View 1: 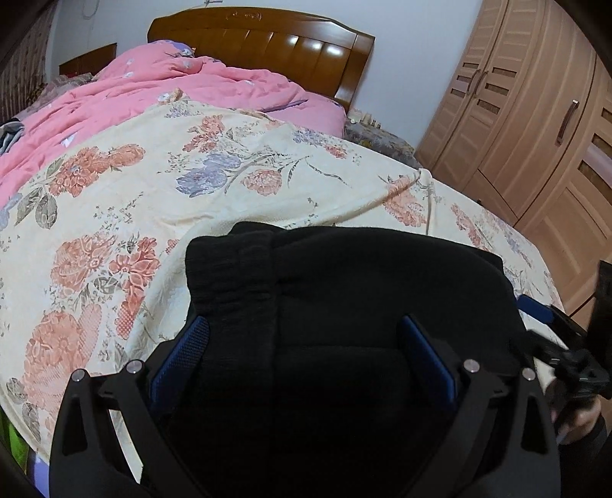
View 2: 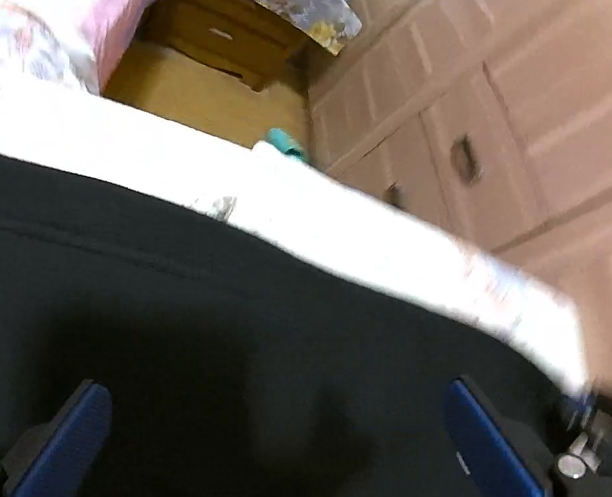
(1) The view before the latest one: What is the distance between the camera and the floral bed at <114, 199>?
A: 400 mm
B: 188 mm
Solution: B: 188 mm
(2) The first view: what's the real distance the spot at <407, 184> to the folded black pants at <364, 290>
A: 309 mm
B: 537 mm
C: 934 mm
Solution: A: 309 mm
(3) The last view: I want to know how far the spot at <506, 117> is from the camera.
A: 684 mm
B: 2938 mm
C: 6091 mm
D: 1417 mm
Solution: A: 684 mm
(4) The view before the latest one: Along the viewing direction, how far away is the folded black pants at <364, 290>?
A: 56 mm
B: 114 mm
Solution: B: 114 mm
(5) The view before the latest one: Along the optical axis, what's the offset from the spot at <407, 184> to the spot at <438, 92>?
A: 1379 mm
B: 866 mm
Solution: B: 866 mm
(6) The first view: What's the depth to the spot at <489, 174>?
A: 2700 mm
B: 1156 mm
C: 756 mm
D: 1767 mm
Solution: C: 756 mm
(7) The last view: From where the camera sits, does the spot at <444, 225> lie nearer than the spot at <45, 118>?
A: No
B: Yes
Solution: A: No
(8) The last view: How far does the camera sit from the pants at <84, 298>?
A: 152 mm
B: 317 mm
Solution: A: 152 mm
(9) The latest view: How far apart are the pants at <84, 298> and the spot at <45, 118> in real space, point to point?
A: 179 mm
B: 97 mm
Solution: B: 97 mm
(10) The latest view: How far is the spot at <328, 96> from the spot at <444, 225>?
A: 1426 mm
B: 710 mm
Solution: B: 710 mm
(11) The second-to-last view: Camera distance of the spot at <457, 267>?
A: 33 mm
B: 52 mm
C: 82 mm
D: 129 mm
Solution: D: 129 mm
